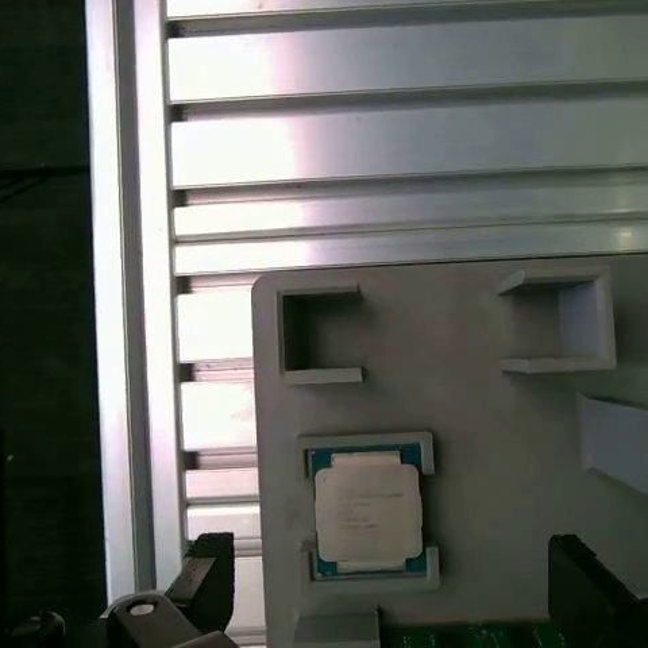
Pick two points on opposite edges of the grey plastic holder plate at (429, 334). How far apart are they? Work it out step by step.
True span ≈ 15.5 cm
Edge pixels: (499, 262), (515, 619)
Apparent span = √((515 − 499)² + (619 − 262)²) = 357 px
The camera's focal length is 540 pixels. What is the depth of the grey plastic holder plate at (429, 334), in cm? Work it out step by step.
Distance from the camera = focal length × true span ÷ apparent span = 540 × 15.5 ÷ 357 = 23.4 cm
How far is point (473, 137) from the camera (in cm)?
24.4
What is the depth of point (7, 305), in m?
1.083
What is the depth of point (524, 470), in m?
0.233
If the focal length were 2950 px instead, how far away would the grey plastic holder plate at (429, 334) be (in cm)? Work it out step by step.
Distance from the camera = focal length × true span ÷ apparent span = 2950 × 15.5 ÷ 357 = 128.1 cm
